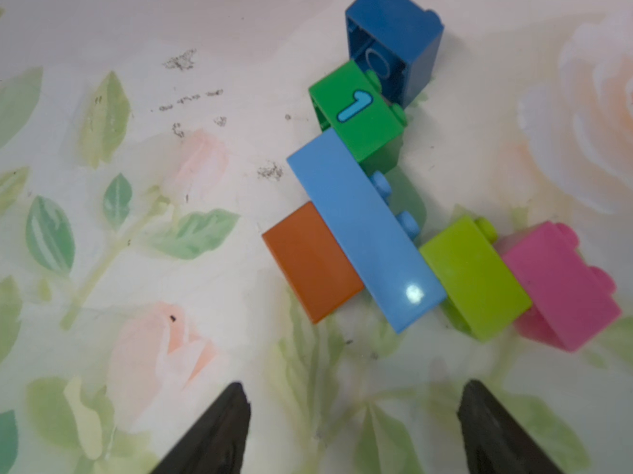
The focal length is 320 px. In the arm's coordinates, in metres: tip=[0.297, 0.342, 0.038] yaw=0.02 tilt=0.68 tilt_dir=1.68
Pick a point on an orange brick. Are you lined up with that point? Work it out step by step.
Orange brick: pixel (312, 261)
Going straight down, the gripper lands at: (361, 369)
Error right in the image ≈ -0.013 m
Error up in the image ≈ 0.036 m
Image right, in the arm's axes = (cos(yaw), sin(yaw)) = (cos(0.02), sin(0.02)) = (1.000, 0.020)
Image up, in the arm's axes = (-sin(yaw), cos(yaw)) = (-0.020, 1.000)
Move = error right × image right + error up × image up = -0.013 × (1.000, 0.020) + 0.036 × (-0.020, 1.000) = (-0.014, 0.036) m
Target = tip + move = (0.297, 0.342) + (-0.014, 0.036) = (0.283, 0.378) m
Distance to move = √((-0.014)² + 0.036²) = 0.039 m
Lined up (within 0.02 m)? 0.039 ≥ 0.02, so no
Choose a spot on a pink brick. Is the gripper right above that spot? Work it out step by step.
Pink brick: pixel (568, 287)
Going straight down, the gripper lands at: (361, 369)
Error right in the image ≈ 0.063 m
Error up in the image ≈ 0.030 m
Image right, in the arm's axes = (cos(yaw), sin(yaw)) = (cos(0.02), sin(0.02)) = (1.000, 0.020)
Image up, in the arm's axes = (-sin(yaw), cos(yaw)) = (-0.020, 1.000)
Move = error right × image right + error up × image up = 0.063 × (1.000, 0.020) + 0.030 × (-0.020, 1.000) = (0.062, 0.031) m
Target = tip + move = (0.297, 0.342) + (0.062, 0.031) = (0.359, 0.373) m
Distance to move = √(0.062² + 0.031²) = 0.069 m
Lined up (within 0.02 m)? 0.069 ≥ 0.02, so no
